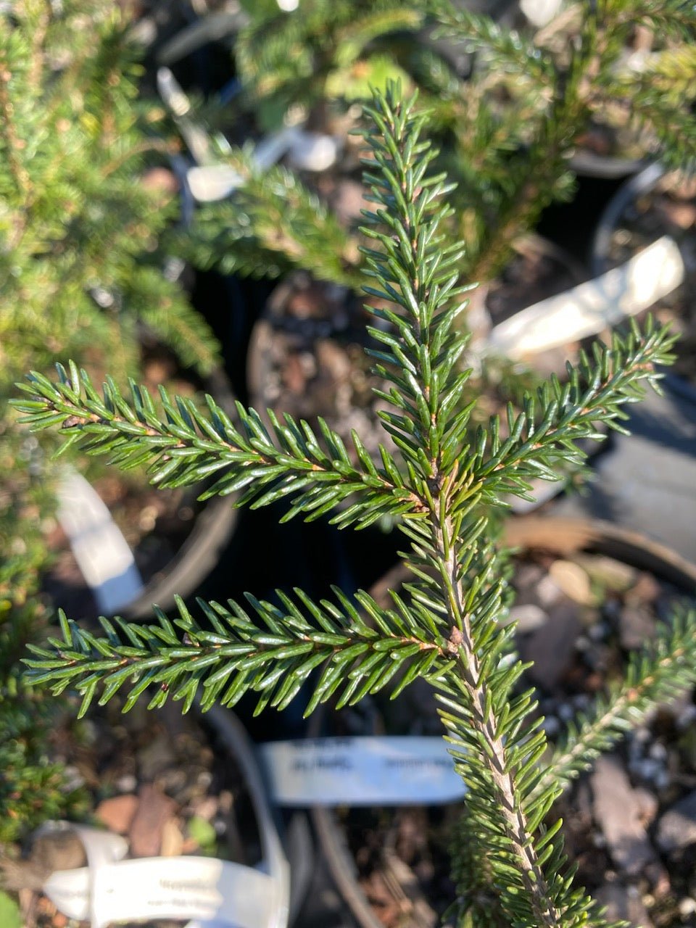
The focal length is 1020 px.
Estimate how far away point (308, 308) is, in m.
0.459
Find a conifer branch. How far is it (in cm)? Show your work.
Pixel: (244, 655)
Endpoints: (29, 663), (444, 644)
Apparent span = sqrt((444 - 29)^2 + (663 - 644)^2) = 415 px
Actual span: about 8.5 cm
Depth = focal length * actual span / apparent span = 1020 * 8.5 / 415 = 20.9 cm
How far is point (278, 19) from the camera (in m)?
0.390
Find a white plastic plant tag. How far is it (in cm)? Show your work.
Pixel: (361, 772)
Endpoints: (264, 768), (460, 778)
Apparent span = sqrt((460 - 264)^2 + (778 - 768)^2) = 196 px
Actual span: about 6.0 cm
Depth = focal length * actual span / apparent span = 1020 * 6.0 / 196 = 31.2 cm
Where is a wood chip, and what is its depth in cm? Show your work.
Pixel: (622, 818)
Endpoints: (599, 757), (641, 875)
Apparent span = sqrt((641 - 599)^2 + (875 - 757)^2) = 125 px
Actual span: about 3.8 cm
Depth = focal length * actual span / apparent span = 1020 * 3.8 / 125 = 31.0 cm
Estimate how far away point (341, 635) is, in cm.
21.1
